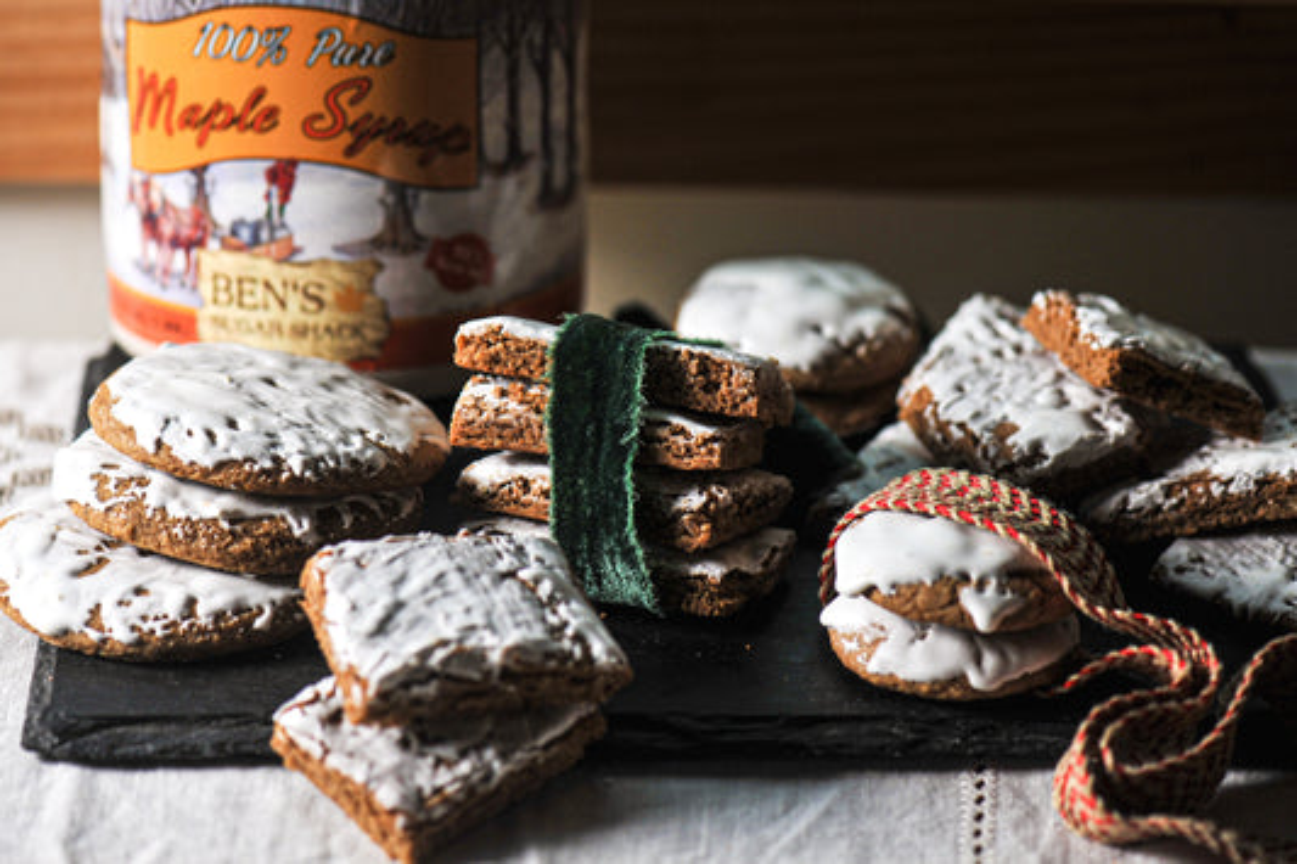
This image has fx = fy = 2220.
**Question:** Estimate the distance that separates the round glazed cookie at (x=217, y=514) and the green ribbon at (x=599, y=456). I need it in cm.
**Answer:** ~7.6 centimeters

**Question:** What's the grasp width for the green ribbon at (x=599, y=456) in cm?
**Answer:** ~1.7 centimeters

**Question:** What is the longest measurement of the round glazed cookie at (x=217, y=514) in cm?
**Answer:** ~7.2 centimeters

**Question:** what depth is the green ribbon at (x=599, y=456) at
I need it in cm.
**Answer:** ~44.7 centimeters

